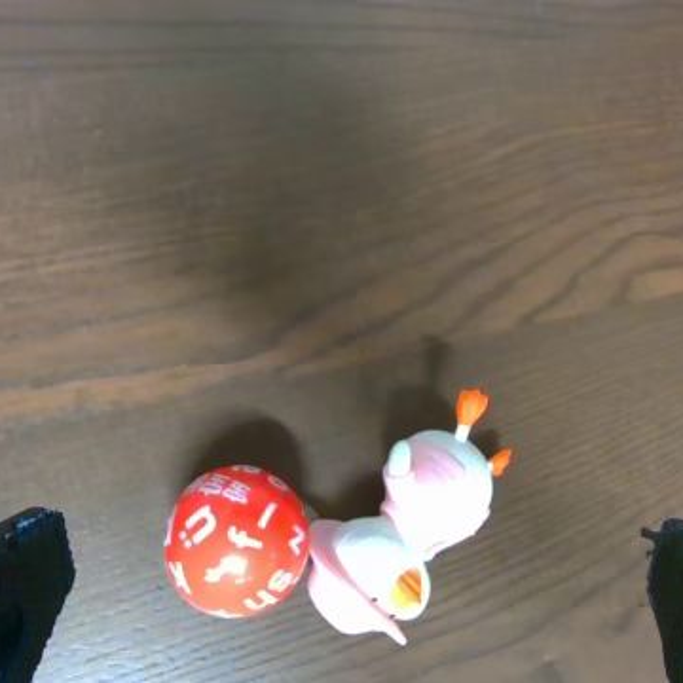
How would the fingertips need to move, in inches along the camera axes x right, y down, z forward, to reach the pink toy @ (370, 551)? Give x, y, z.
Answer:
(0.4, 2.4, 7.1)
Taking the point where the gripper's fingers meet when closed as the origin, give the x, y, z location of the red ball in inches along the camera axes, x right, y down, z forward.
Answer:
(-1.8, 1.9, 6.0)
